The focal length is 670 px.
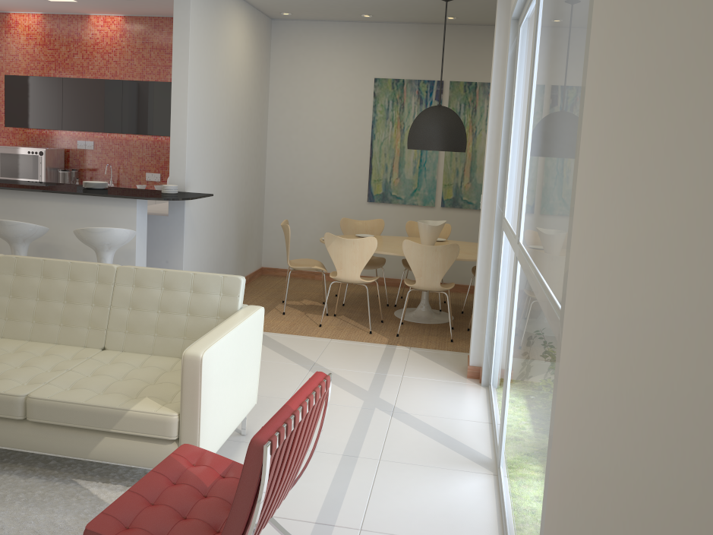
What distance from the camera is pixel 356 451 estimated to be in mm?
3896

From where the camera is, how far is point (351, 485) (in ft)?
11.5

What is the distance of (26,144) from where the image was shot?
886 cm

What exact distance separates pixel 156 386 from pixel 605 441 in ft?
9.19

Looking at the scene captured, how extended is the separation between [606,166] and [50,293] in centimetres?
368

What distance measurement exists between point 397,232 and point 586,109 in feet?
22.5

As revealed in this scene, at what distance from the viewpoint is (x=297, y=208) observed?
8419 mm

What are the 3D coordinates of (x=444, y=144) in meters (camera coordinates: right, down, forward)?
(0.85, -1.19, 6.43)

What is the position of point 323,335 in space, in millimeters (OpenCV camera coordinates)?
(-296, 610, 6131)

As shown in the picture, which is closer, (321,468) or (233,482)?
(233,482)

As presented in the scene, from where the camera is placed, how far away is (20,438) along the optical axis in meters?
3.31

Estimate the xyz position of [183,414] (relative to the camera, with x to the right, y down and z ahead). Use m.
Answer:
(-0.80, 0.68, 3.15)

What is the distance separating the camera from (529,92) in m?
3.38

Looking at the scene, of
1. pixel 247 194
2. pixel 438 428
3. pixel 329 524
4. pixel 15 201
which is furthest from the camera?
pixel 247 194

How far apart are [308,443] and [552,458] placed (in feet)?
4.43

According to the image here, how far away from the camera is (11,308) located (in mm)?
4074

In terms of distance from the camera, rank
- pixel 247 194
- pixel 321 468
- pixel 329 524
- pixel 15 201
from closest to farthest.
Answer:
pixel 329 524, pixel 321 468, pixel 15 201, pixel 247 194

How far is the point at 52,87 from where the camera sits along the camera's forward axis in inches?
326

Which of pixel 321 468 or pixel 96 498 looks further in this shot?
pixel 321 468

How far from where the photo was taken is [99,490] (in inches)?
129

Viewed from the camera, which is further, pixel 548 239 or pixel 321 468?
pixel 321 468

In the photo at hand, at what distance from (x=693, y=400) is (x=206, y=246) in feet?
20.4

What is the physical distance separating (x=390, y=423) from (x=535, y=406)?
1963mm
